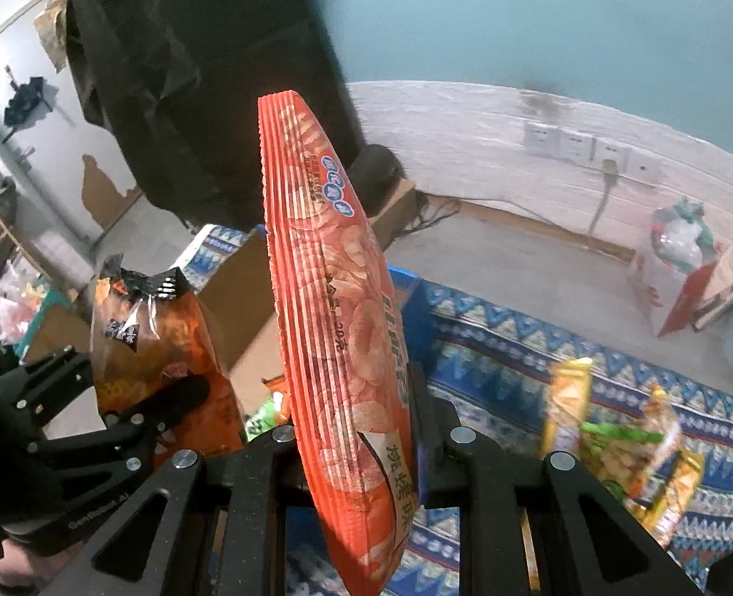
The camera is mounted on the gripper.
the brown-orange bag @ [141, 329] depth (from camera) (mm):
124
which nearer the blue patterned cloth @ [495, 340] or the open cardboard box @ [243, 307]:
blue patterned cloth
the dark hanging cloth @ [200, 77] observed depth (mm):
499
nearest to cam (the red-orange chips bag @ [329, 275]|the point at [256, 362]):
red-orange chips bag @ [329, 275]
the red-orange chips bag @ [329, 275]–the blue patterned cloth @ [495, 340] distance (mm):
292
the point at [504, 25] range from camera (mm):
458
